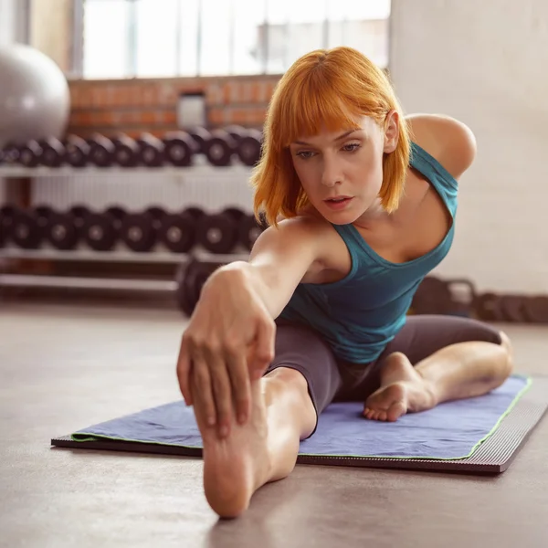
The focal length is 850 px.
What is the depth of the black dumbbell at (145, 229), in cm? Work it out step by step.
Endpoints: (120, 229), (159, 229)
Real size ≈ 22.1 cm
Size in the image = 159 - 120 = 39 px
Depth = focal length · real size / size in the image = 850 · 22.1 / 39 = 481.7 cm
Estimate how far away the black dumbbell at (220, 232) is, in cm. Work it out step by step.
Endpoints: (221, 212), (221, 254)
Real size ≈ 23.1 cm
Size in the image = 254 - 212 = 42 px
Depth = focal length · real size / size in the image = 850 · 23.1 / 42 = 467.5 cm
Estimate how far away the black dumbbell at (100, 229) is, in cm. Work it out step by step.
Endpoints: (100, 213), (100, 250)
Real size ≈ 22.2 cm
Size in the image = 250 - 213 = 37 px
Depth = focal length · real size / size in the image = 850 · 22.2 / 37 = 510.0 cm
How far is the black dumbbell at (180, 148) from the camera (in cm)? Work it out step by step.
Endpoints: (180, 130), (180, 166)
Real size ≈ 20.5 cm
Size in the image = 166 - 130 = 36 px
Depth = focal length · real size / size in the image = 850 · 20.5 / 36 = 484.0 cm
